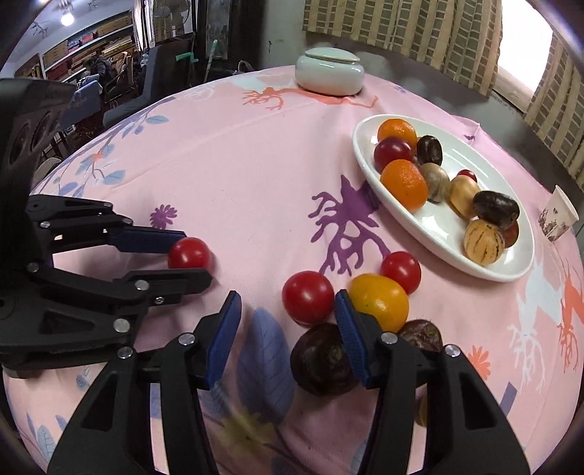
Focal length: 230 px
Comparing how far pixel <345, 265> and pixel <270, 415> are from the camera, the farther is pixel <345, 265>.
The estimated depth of pixel <358, 114> from the camera is 12 inches.
The distance from the camera to pixel <243, 98> comes out to 12 inches.
The distance from the camera to pixel <161, 71> is 46 inches.
Seen from the camera, pixel <154, 227> lies at a depth of 7 inches.
Measured point to point, pixel <243, 98> and pixel <161, 71> are 64 inches apart.
The distance from the camera to pixel <265, 308> comes out to 5 inches.
